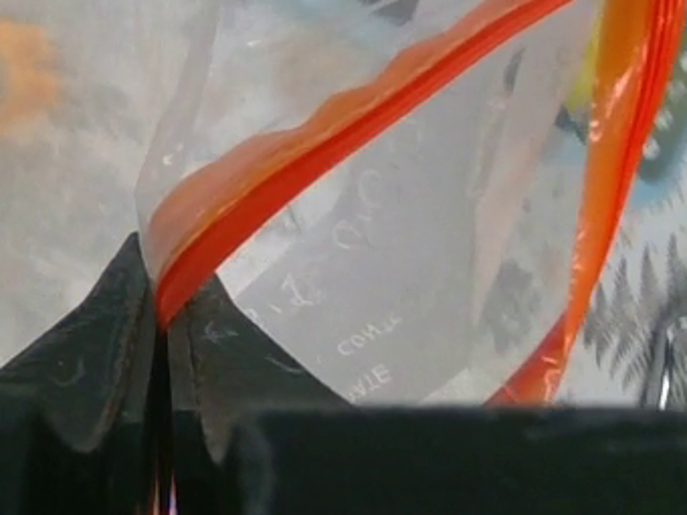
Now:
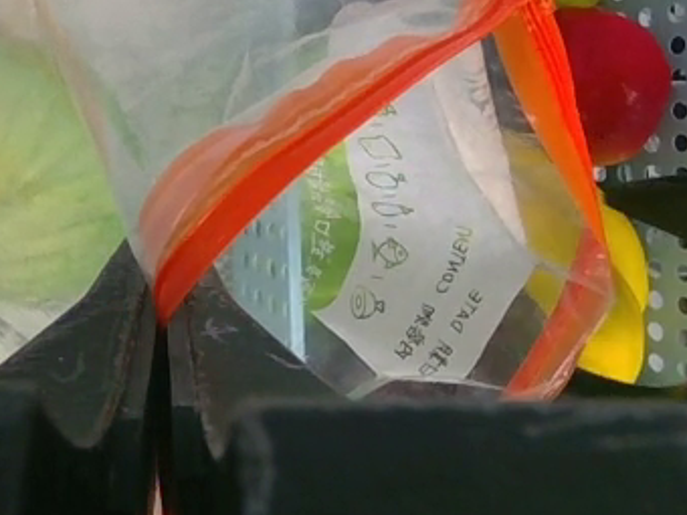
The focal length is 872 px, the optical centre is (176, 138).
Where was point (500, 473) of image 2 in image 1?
on the gripper
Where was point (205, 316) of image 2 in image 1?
on the gripper
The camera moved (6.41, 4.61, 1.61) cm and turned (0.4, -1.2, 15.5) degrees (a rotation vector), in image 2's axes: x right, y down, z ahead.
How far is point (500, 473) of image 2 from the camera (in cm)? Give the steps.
In image 1: it moves with the camera, so can't triangulate
Depth by eye ~ 3.2 cm
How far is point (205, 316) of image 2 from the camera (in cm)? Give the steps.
In image 1: it moves with the camera, so can't triangulate
Depth by eye ~ 10.3 cm
